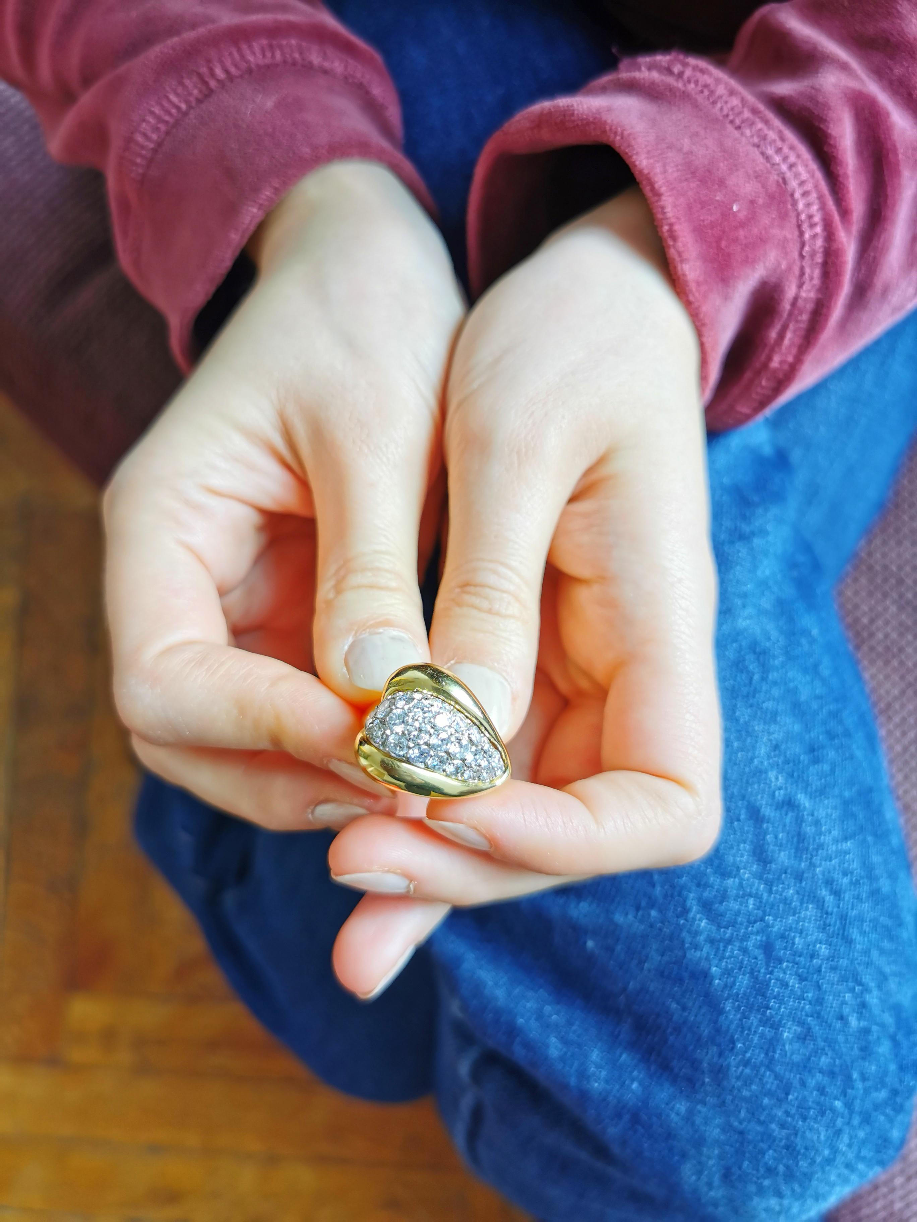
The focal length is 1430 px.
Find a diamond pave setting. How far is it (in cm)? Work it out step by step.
Location: (433, 737)
Endpoints: (373, 710), (503, 769)
Size in the image = √((503 − 373)² + (769 − 710)²) = 143 px
Real size ≈ 2.1 cm
Depth = focal length × real size ÷ size in the image = 1430 × 2.1 ÷ 143 = 21.0 cm
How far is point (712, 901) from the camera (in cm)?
27.3
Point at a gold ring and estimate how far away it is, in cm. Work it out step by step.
Location: (432, 737)
Endpoints: (375, 706), (506, 777)
Size in the image = √((506 − 375)² + (777 − 706)²) = 149 px
Real size ≈ 2.3 cm
Depth = focal length × real size ÷ size in the image = 1430 × 2.3 ÷ 149 = 22.1 cm
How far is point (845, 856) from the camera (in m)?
0.282
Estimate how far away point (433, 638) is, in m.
0.241
